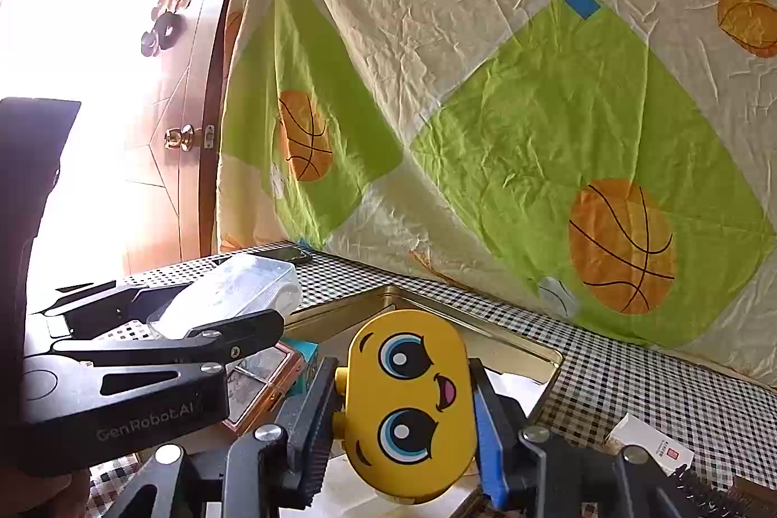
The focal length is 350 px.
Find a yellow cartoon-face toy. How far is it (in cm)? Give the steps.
Position in the image: (410, 405)
Opposite edges: (343, 413), (473, 400)
Size in pixels = √((473 − 343)² + (413 − 400)²) = 131 px
Actual size ≈ 3.8 cm
Depth = focal length × actual size ÷ size in pixels = 350 × 3.8 ÷ 131 = 10.2 cm
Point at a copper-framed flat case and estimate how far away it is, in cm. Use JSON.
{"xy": [261, 388], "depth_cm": 19.7}
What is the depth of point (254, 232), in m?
0.686
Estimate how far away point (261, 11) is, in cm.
50.5
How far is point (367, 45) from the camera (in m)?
0.433
